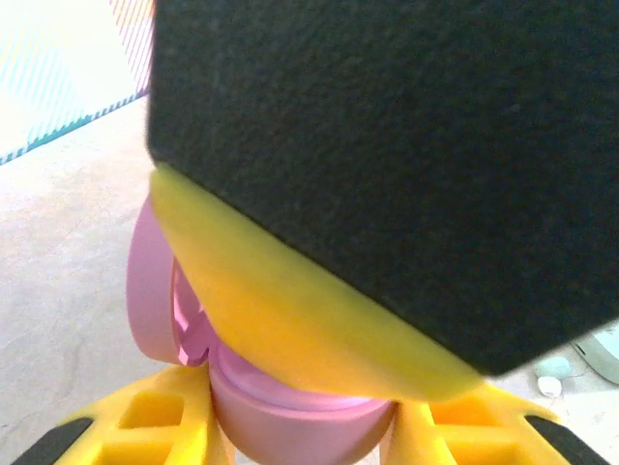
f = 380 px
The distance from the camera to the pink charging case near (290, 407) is 60 millimeters.
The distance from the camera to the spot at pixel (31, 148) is 459 millimeters.
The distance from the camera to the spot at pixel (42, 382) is 232 millimeters.
